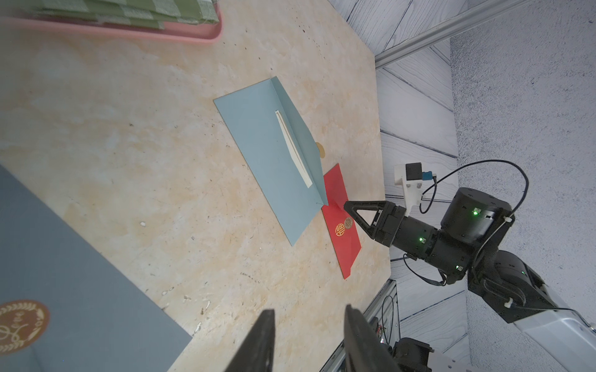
The range from the camera to the spot at pixel (165,286) is 19.7 centimetres.
Between the spot at pixel (179,263) and the gold emblem at (339,230), the distance is 32.5 centimetres.
Along the camera's viewing axis, the gold emblem at (339,230) is 46.2 centimetres out.
The spot at pixel (341,22) is at a depth of 52.3 centimetres.
When the spot at pixel (308,283) and the spot at pixel (543,128) are compared by camera distance, the farther is the spot at pixel (543,128).
The estimated distance from the spot at pixel (186,183) to the spot at pixel (341,22) is 54.8 centimetres.
The camera sees the spot at pixel (305,330) at a depth of 35.9 centimetres.
The distance from the camera to the spot at pixel (186,183) is 21.6 centimetres.
